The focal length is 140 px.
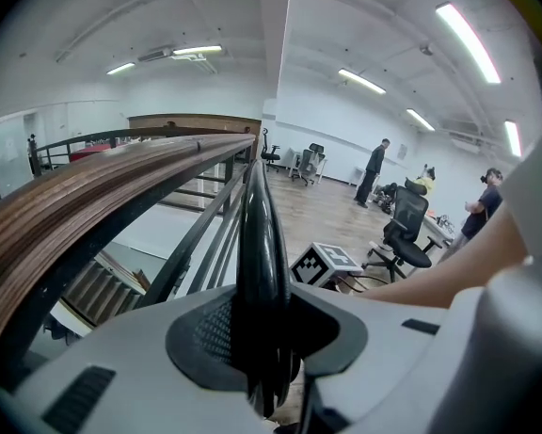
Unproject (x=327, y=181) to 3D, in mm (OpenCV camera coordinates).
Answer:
(1933, -1205, 4581)

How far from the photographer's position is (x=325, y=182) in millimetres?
4378

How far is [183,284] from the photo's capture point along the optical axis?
773 mm

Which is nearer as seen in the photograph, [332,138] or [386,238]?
[386,238]

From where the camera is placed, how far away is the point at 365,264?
4.674ft

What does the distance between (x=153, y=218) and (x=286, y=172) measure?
374.4cm

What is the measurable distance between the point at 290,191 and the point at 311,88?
330.7 cm

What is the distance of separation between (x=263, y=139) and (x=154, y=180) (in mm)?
4350

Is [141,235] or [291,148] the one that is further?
[291,148]

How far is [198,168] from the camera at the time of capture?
23.3 centimetres

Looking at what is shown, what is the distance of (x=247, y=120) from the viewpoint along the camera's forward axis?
3724 mm

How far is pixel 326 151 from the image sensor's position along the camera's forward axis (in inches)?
168.36

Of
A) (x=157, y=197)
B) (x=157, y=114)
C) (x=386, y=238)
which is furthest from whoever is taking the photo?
(x=157, y=114)

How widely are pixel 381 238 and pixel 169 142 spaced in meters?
2.854

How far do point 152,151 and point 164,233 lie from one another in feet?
5.052

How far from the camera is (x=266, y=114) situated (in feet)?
11.614

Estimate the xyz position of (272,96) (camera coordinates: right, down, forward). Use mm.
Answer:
(77, -3246, 3138)

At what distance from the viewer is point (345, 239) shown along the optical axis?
186.5cm

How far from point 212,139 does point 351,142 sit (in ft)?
17.224

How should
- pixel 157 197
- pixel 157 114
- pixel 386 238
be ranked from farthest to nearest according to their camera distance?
1. pixel 157 114
2. pixel 386 238
3. pixel 157 197

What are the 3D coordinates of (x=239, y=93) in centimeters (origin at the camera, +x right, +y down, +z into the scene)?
(-86.8, -357.2, 326.0)

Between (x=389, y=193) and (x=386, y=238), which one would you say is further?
(x=389, y=193)

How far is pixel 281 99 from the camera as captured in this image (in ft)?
11.209
